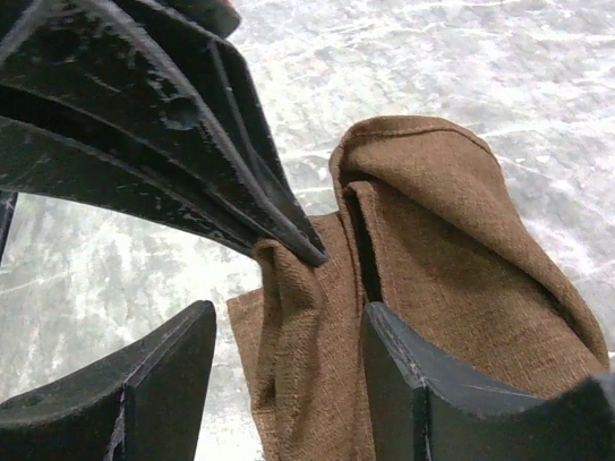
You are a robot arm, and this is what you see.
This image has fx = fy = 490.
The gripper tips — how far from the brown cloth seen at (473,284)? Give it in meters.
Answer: 0.083
